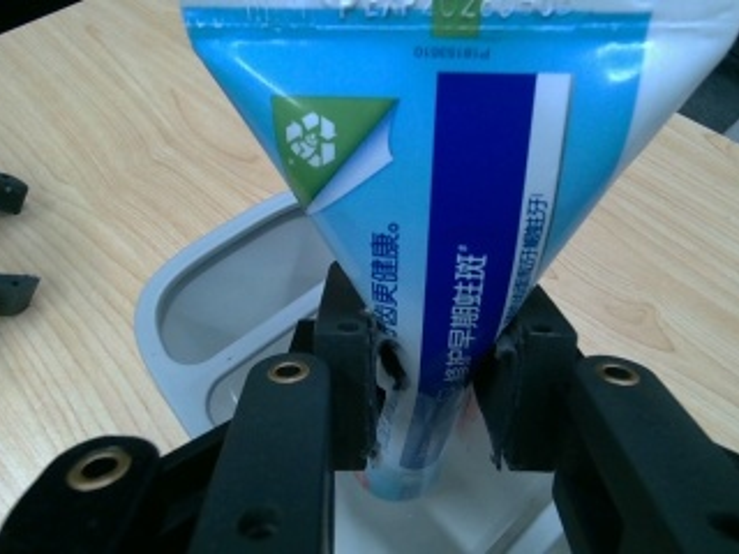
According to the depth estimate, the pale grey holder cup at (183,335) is 14 cm from the camera.
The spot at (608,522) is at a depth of 6 cm.
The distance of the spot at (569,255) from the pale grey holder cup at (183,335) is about 22 cm.
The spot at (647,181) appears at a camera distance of 31 cm.
